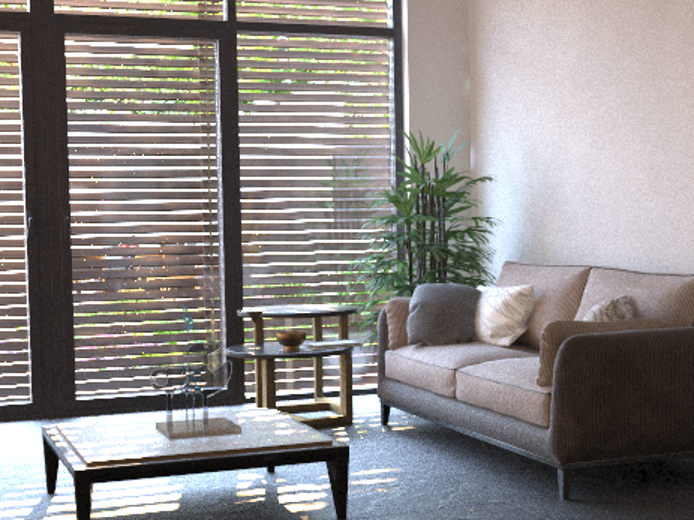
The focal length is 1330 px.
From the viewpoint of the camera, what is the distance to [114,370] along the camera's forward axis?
27.4 ft

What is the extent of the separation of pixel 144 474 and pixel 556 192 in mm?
3566

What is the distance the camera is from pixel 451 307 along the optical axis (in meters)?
7.13

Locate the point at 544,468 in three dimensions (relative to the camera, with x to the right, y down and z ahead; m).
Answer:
(0.92, 0.97, 6.13)

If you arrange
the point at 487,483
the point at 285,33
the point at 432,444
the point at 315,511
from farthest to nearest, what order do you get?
the point at 285,33 → the point at 432,444 → the point at 487,483 → the point at 315,511

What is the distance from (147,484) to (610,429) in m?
2.10

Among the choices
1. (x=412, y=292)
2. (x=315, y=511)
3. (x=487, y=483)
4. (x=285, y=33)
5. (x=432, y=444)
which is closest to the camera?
(x=315, y=511)

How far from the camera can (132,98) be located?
27.4 feet

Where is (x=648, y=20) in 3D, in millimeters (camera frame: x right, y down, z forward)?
(1540, -1228, 6700)

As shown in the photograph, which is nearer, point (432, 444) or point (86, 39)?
point (432, 444)

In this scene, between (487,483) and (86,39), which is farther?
(86,39)

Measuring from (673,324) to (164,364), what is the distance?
374cm

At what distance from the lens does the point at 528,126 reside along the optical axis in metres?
8.04

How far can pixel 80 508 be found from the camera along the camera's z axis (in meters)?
4.92

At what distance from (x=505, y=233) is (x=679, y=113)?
2.12 m

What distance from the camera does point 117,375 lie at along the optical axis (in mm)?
8360

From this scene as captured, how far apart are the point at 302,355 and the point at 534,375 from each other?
5.96 ft

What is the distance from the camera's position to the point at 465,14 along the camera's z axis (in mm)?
8838

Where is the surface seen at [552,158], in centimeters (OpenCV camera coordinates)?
(121, -60, 775)

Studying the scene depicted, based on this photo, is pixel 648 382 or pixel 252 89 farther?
pixel 252 89

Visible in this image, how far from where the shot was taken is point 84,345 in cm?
829

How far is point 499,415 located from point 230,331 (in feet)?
9.44

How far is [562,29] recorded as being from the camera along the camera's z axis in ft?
24.9
